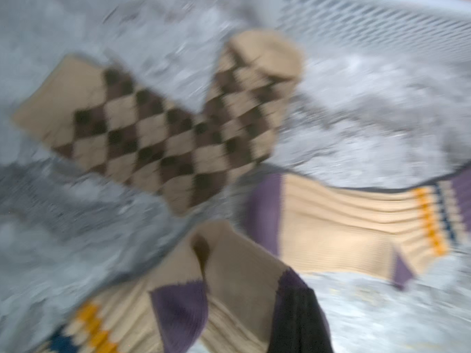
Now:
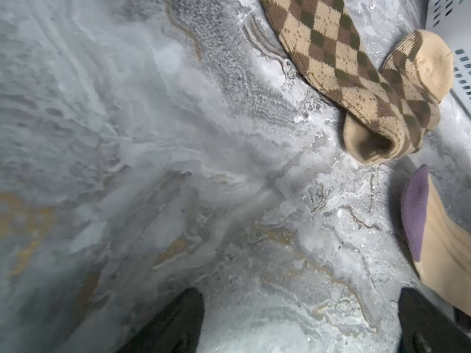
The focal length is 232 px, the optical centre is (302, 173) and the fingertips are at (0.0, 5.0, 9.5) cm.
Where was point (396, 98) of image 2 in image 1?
[213, 131]
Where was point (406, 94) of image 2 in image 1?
[235, 112]
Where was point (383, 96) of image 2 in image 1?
[186, 147]
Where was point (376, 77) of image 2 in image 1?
[189, 124]
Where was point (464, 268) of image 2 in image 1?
[378, 231]
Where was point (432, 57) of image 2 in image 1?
[264, 46]
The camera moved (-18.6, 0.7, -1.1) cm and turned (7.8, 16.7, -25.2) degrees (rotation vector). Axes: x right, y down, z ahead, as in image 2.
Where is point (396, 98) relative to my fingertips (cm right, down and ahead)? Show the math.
Match in image 1: (213, 131)
Lens distortion: small
Corrected for the turn = (213, 131) rotated by (-7.8, -16.7, 25.2) degrees = (154, 104)
Disparity in x = 154 - 396 = -242 px
Pixels from centre = 154 - 302 = -148 px
Depth = (focal length * move right - pixels from centre * move ahead) / disparity = (232 * (-18.6) - (-148) * (-1.1)) / (-242) = (-4315.2 - 162.8) / (-242) = -4478 / (-242) = 18.5 cm
Right of the camera ~ 7.6 cm
Down from the camera ~ -5.6 cm
Offset = (right, down, depth) - fingertips = (7.6, -5.6, 18.5) - (0.0, 5.0, 9.5) = (7.6, -10.6, 9.0) cm
Between the fingers? no
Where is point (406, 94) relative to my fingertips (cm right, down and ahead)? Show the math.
Match in image 1: (235, 112)
Lens distortion: small
Corrected for the turn = (235, 112) rotated by (-7.8, -16.7, 25.2) degrees = (189, 99)
Disparity in x = 189 - 406 = -217 px
Pixels from centre = 189 - 302 = -113 px
Depth = (focal length * move right - pixels from centre * move ahead) / disparity = (232 * (-18.6) - (-113) * (-1.1)) / (-217) = (-4315.2 - 124.3) / (-217) = -4439.5 / (-217) = 20.5 cm
Right of the camera ~ 9.3 cm
Down from the camera ~ -6.5 cm
Offset = (right, down, depth) - fingertips = (9.3, -6.5, 20.5) - (0.0, 5.0, 9.5) = (9.3, -11.5, 11.0) cm
Between the fingers? no
